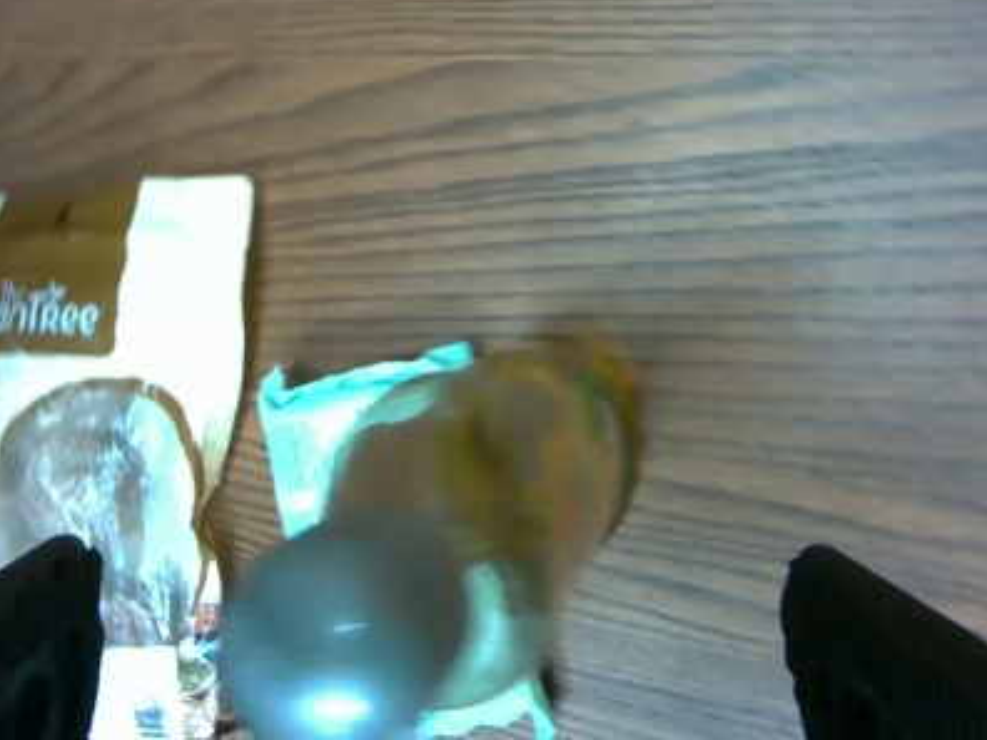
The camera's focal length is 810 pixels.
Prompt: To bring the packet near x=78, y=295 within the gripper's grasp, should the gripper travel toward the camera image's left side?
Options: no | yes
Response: yes

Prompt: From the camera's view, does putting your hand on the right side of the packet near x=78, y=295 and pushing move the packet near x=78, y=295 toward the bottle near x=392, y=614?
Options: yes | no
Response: no

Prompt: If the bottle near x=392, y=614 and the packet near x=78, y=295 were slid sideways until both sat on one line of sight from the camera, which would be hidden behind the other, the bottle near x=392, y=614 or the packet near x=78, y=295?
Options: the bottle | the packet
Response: the packet

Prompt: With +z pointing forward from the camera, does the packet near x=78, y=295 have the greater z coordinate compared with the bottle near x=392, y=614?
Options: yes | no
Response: yes

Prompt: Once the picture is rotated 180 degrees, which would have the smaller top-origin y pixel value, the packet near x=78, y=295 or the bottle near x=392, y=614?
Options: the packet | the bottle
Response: the bottle

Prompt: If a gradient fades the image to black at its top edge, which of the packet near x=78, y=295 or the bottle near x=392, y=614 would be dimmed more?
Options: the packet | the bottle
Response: the packet

